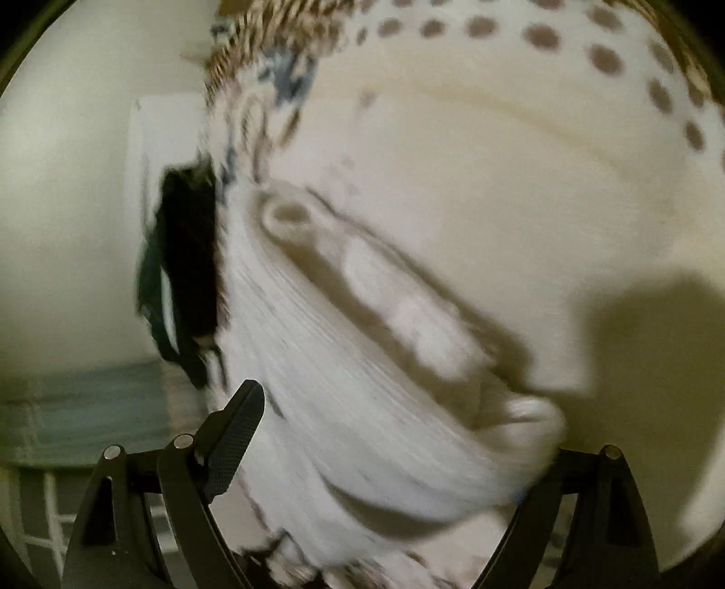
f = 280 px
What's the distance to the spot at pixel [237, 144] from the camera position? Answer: 28.5 centimetres
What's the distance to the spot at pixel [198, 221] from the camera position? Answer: 37.1 centimetres
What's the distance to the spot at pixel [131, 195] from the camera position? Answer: 104.1 centimetres
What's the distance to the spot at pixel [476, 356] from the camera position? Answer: 7.8 centimetres
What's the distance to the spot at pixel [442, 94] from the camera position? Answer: 6.9 centimetres
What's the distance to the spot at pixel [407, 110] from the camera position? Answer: 8.3 centimetres
